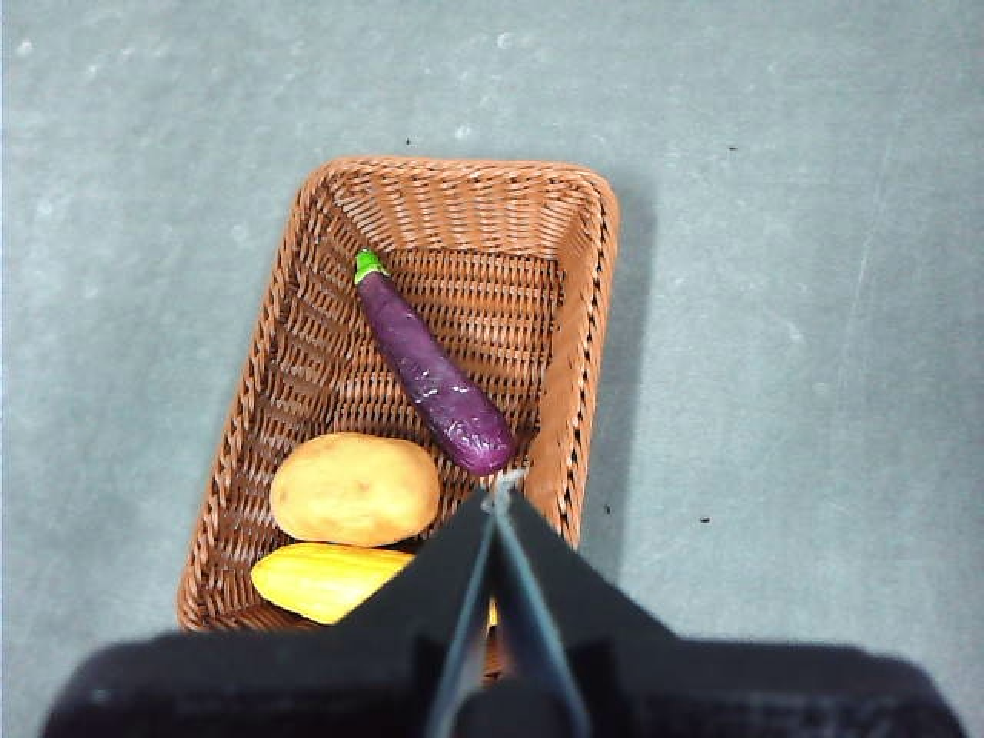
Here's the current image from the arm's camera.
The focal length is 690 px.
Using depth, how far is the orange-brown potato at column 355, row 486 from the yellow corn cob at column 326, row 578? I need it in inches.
2.0
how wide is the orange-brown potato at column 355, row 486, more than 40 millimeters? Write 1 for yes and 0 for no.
1
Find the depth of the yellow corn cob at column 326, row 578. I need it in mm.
349
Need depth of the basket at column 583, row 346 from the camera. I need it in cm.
35.9
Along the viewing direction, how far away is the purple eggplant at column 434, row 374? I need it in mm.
379
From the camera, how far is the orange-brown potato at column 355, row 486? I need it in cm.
34.4
